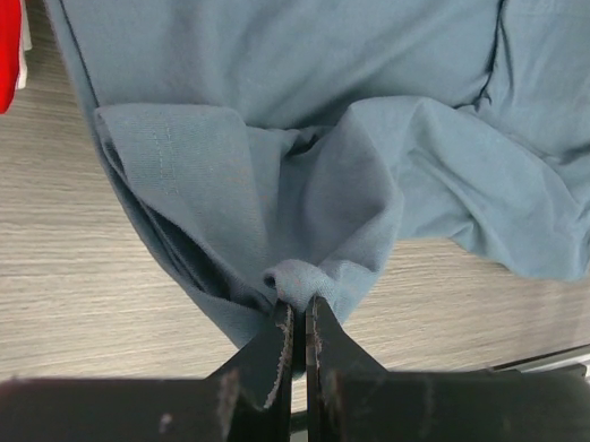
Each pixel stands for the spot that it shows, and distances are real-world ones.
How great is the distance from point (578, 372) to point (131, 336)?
0.616 m

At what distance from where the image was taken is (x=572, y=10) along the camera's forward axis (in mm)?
415

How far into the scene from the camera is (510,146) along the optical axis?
38.6 centimetres

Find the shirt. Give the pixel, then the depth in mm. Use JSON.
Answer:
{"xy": [324, 105], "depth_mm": 316}

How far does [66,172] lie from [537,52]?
0.403 meters

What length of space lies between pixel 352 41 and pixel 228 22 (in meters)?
0.093

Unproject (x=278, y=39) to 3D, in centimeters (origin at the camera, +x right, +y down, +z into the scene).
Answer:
(-1.1, -11.6, 28.9)

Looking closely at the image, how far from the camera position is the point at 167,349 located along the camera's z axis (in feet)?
0.990

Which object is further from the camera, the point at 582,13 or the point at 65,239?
the point at 582,13

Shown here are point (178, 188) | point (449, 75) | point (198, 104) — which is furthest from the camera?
point (449, 75)

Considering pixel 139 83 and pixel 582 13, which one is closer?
pixel 139 83

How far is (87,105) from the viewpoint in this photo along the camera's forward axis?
238 millimetres

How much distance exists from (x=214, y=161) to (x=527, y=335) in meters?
0.466

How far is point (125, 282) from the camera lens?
27.9 centimetres

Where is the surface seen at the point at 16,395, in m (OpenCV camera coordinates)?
(-0.020, 0.013, 0.032)

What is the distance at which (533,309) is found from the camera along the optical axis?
0.523 metres

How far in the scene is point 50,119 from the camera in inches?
9.57

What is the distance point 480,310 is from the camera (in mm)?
469
